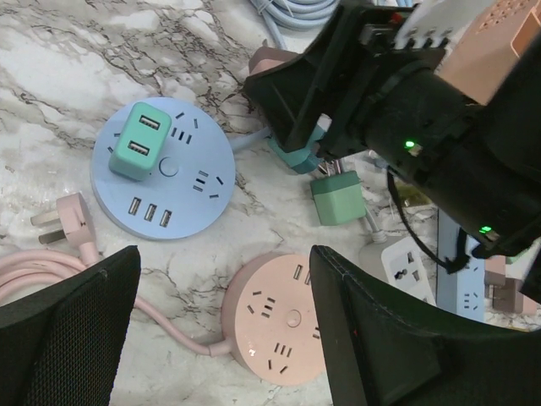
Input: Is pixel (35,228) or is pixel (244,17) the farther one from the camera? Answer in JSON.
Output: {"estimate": "pixel (244,17)"}
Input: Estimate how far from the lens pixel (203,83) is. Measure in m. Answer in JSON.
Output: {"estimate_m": 0.321}
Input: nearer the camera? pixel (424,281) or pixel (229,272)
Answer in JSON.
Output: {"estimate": "pixel (229,272)"}
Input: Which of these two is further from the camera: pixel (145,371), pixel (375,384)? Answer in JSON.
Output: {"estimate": "pixel (145,371)"}
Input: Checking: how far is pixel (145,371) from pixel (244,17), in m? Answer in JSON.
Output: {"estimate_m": 0.324}
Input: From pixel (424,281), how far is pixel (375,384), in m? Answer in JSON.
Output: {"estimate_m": 0.327}
